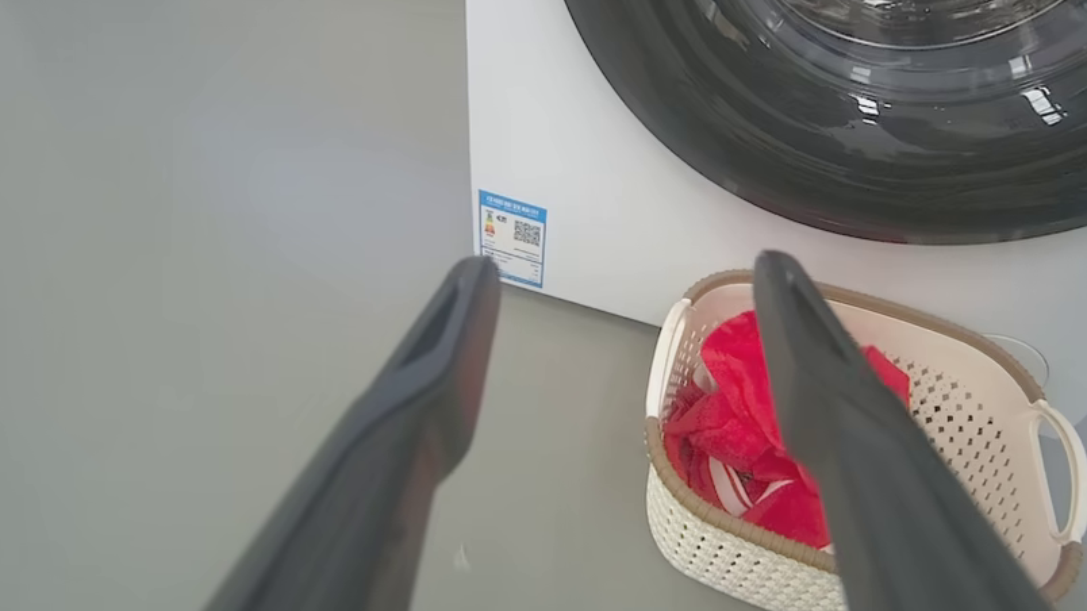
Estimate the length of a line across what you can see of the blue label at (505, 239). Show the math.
Real span ≈ 6.5 cm
Endpoints: (480, 238), (545, 241)
Span in the image = √((545 − 480)² + (241 − 238)²) = 65 px
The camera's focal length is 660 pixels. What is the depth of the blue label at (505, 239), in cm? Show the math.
Depth = focal length × real span ÷ span in the image = 660 × 6.5 ÷ 65 = 66.0 cm
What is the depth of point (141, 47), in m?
0.843
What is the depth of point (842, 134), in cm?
48.1
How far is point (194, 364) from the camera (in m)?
0.556
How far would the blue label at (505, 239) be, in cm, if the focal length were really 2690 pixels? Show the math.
Depth = focal length × real span ÷ span in the image = 2690 × 6.5 ÷ 65 = 269.0 cm
